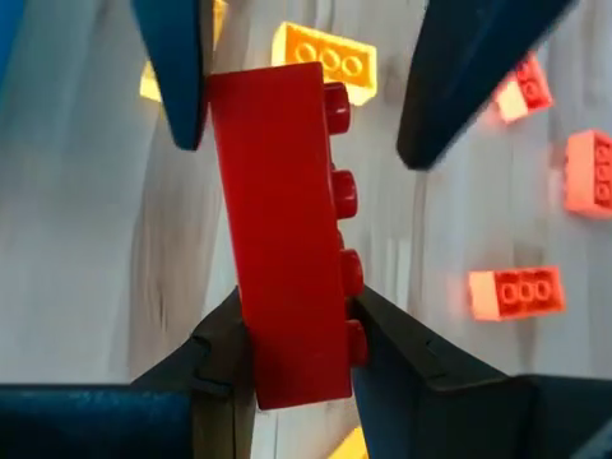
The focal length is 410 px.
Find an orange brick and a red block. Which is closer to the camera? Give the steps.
Orange brick: at (515, 293), depth ≈ 27.3 cm
Red block: at (278, 109), depth ≈ 7.6 cm
Compare the depths: 7.6 < 27.3
Closer: red block
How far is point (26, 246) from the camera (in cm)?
19.9
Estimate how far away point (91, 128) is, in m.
0.217
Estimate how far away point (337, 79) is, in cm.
24.9
